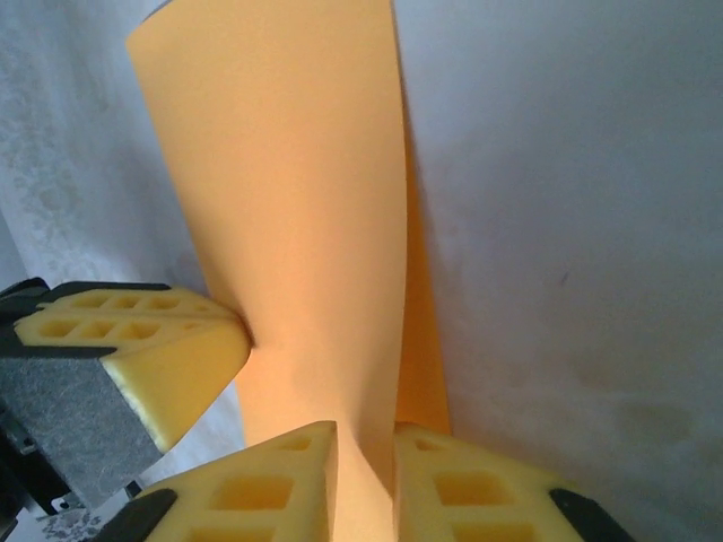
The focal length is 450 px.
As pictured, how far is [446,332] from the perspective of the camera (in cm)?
8.4

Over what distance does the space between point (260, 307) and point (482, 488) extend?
84 mm

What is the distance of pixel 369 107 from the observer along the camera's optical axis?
79 mm

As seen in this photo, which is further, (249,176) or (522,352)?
(249,176)

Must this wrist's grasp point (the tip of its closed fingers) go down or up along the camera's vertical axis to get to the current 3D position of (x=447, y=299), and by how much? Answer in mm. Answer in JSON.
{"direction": "up", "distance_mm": 31}

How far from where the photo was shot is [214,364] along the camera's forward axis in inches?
5.35

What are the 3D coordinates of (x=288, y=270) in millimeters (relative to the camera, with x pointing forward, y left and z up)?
(115, 19, 1)

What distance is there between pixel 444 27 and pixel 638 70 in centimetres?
2.7

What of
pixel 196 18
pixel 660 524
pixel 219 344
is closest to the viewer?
pixel 660 524

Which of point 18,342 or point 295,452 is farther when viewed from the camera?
point 18,342

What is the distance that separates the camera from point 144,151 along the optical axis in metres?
0.158

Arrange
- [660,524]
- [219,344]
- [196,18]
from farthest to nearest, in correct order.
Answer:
[219,344], [196,18], [660,524]

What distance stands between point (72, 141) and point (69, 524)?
28.32 inches

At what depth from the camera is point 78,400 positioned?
0.120m

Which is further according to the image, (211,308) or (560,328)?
(211,308)

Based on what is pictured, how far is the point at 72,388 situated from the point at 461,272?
10.9cm

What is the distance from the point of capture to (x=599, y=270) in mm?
60

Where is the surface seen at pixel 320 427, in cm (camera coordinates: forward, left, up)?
(8.5, 0.8, -2.9)

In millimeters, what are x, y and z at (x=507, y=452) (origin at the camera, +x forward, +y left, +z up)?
(84, -28, -34)

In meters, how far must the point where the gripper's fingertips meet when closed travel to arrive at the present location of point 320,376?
0.031

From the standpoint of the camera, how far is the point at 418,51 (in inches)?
2.69

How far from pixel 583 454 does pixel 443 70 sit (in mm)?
65

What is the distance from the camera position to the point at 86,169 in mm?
217

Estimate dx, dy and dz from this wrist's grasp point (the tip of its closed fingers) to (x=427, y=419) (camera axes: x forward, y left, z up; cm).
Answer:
(0.2, -1.3, 0.5)

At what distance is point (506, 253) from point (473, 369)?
2.5cm

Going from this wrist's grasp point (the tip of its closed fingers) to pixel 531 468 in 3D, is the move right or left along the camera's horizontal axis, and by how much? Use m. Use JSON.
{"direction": "right", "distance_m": 0.026}

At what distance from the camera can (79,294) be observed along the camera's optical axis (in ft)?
0.498
